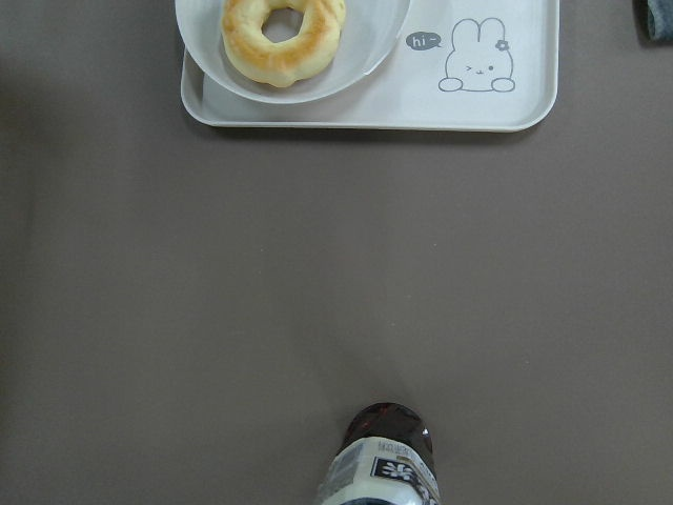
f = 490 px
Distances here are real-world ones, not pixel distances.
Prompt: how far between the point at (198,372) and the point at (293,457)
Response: Estimated: 10.2 cm.

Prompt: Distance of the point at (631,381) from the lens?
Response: Roughly 35.2 cm from the viewpoint.

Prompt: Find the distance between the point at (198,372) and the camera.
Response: About 39.8 cm from the camera.

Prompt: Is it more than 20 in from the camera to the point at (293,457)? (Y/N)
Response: N

